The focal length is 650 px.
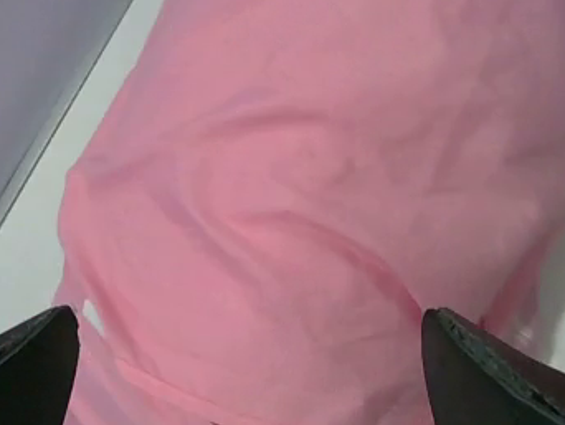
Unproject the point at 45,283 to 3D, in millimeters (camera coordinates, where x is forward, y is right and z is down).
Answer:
(673, -246, 74)

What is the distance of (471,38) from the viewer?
35.8 centimetres

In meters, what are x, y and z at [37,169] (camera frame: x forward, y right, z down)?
(0.726, -0.272, -0.047)

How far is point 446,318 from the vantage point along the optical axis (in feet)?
0.445

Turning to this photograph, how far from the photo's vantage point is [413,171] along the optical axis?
35.5 centimetres

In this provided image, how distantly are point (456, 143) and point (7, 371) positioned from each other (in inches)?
11.44

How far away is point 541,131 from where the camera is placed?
36.2cm

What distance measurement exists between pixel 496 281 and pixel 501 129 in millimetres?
83

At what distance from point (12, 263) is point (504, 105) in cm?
55.3

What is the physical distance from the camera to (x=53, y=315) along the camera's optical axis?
13.8 cm

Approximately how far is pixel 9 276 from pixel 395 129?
1.674ft

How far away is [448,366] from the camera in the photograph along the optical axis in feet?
0.416

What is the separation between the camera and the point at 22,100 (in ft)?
2.431

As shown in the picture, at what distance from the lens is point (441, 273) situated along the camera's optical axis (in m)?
0.350

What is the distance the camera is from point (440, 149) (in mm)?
355

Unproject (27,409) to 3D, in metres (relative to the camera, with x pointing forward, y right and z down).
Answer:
(0.118, -0.047, 0.037)
